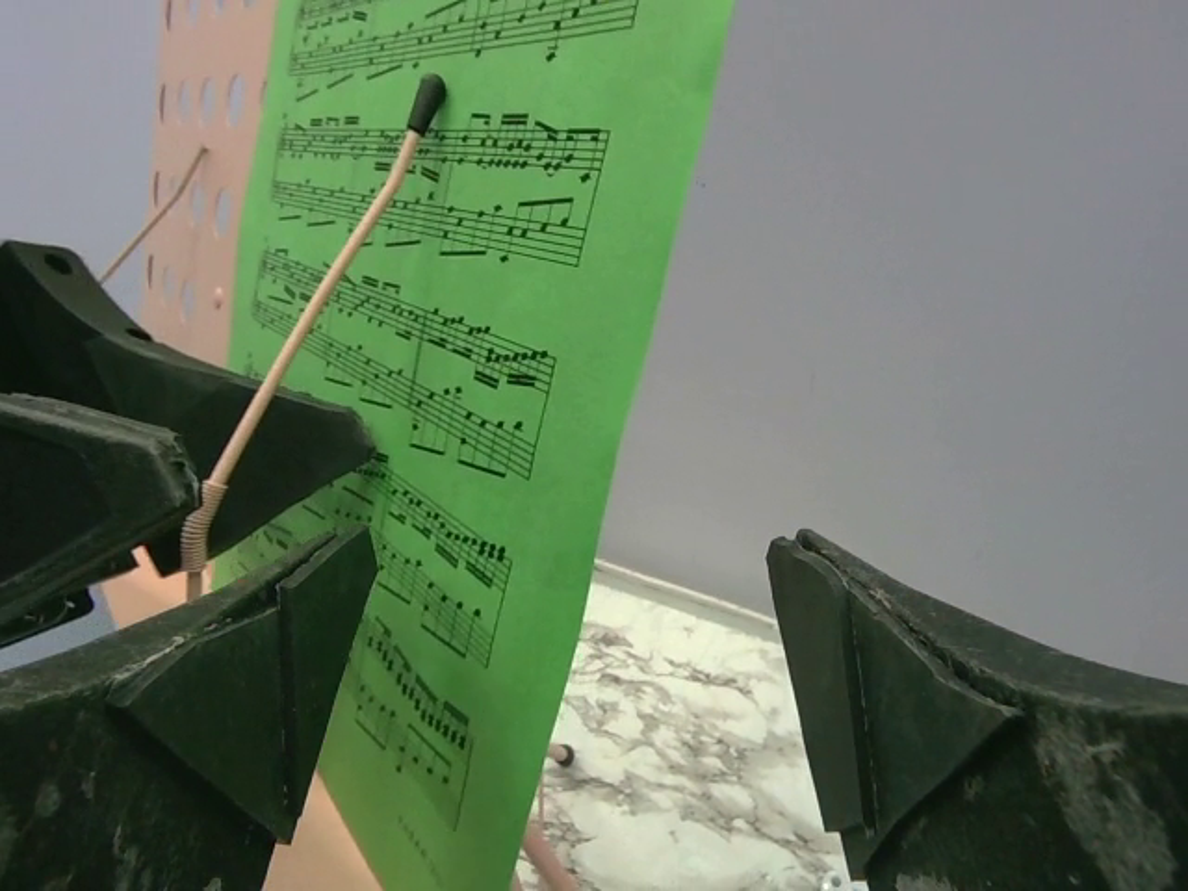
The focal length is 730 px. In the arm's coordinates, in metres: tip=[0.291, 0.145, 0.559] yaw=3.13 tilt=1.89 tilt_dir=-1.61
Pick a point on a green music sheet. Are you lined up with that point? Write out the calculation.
Green music sheet: pixel (485, 333)
Going straight down, the gripper lands at: (571, 546)
Gap right in the image ≈ -0.013 m
Gap up in the image ≈ 0.020 m
Image right, in the arm's axes = (cos(yaw), sin(yaw)) = (cos(3.13), sin(3.13)) = (-1.000, 0.012)
Image up, in the arm's axes = (-sin(yaw), cos(yaw)) = (-0.012, -1.000)
Move = gap right * image right + gap up * image up = -0.013 * (-1.000, 0.012) + 0.020 * (-0.012, -1.000) = (0.013, -0.020) m
Target = tip + move = (0.291, 0.145) + (0.013, -0.020) = (0.304, 0.125) m
Length of the move = sqrt(0.013^2 + (-0.020)^2) = 0.024 m
Lined up (within 0.02 m)? 0.024 >= 0.02, so no
